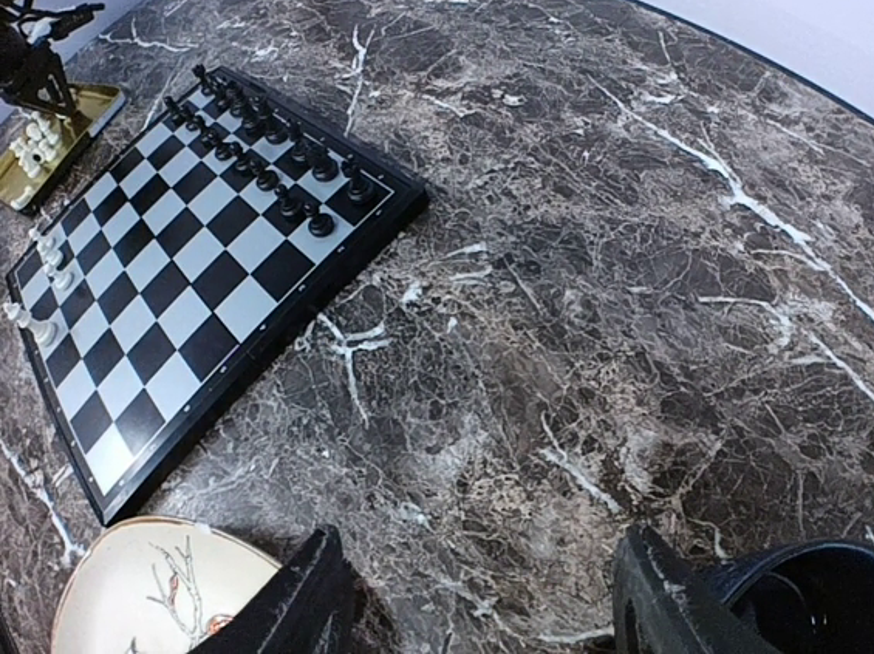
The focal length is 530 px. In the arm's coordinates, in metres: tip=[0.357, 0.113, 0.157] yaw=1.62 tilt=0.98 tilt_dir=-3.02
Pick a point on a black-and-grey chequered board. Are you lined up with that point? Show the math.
Black-and-grey chequered board: pixel (187, 260)
Spot straight below the gripper: (519, 560)
Offset right in the image ≈ -0.209 m
Offset up in the image ≈ 0.169 m
Image right, in the arm's axes = (cos(yaw), sin(yaw)) = (cos(1.62), sin(1.62)) = (-0.049, 0.999)
Image up, in the arm's axes = (-sin(yaw), cos(yaw)) = (-0.999, -0.049)
Move = offset right · image right + offset up · image up = -0.209 · (-0.049, 0.999) + 0.169 · (-0.999, -0.049) = (-0.159, -0.217) m
New position = tip + move = (0.357, 0.113) + (-0.159, -0.217) = (0.198, -0.104) m
Length of the move = √((-0.159)² + (-0.217)²) = 0.269 m
Lined up (within 0.02 m)? 0.269 ≥ 0.02, so no
